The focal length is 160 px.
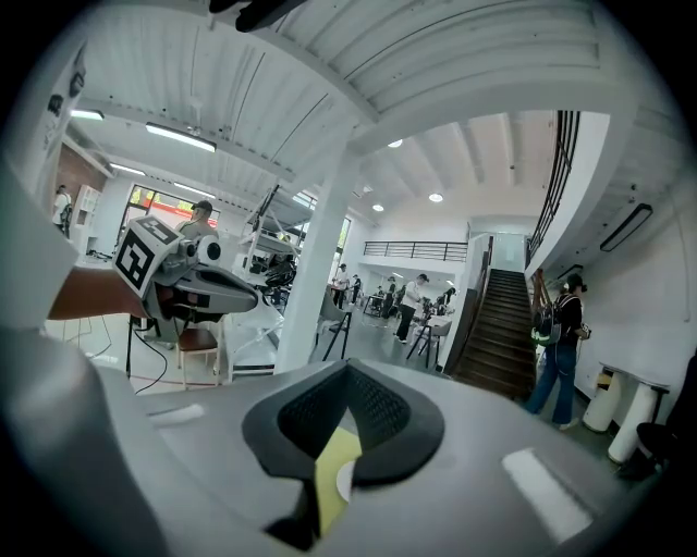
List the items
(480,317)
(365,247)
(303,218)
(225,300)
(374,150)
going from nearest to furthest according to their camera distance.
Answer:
(225,300), (374,150), (303,218), (480,317), (365,247)

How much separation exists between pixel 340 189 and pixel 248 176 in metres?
2.879

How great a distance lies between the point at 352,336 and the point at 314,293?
181.3 centimetres

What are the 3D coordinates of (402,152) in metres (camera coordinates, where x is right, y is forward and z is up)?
(1.745, 4.392, 4.134)

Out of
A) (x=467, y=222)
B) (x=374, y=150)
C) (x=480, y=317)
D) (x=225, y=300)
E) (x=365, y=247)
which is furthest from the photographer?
(x=365, y=247)

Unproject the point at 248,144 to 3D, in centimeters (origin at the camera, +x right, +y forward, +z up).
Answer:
(-150.2, 183.1, 206.4)

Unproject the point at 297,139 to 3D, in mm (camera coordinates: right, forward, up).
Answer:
(-669, 1736, 1868)

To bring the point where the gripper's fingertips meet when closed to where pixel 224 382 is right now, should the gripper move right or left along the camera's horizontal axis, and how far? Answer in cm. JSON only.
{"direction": "left", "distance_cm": 117.7}

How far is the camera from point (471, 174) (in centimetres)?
456.0

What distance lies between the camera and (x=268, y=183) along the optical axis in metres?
3.093

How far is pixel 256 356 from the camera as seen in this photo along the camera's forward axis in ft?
5.249

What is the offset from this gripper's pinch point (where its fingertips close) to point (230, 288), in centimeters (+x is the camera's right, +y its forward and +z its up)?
(-14.5, 7.9, 4.2)

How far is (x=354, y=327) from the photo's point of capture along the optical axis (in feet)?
12.051

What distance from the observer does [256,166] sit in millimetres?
2139

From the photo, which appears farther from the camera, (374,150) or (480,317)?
(480,317)

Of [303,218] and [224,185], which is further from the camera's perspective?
[224,185]

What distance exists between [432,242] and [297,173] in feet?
19.104

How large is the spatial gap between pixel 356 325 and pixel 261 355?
2.571 meters

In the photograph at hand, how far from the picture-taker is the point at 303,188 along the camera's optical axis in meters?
2.603

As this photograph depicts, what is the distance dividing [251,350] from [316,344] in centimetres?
86.6

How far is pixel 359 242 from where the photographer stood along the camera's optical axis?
7.830 meters

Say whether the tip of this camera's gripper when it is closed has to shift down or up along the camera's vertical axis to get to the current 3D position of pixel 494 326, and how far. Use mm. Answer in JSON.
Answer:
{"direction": "down", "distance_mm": 839}

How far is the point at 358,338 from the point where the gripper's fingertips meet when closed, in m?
3.029

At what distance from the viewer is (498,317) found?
2.663 metres

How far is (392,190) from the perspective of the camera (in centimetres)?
657.1

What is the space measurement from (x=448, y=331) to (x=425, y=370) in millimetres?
677

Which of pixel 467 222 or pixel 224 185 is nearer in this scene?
pixel 224 185
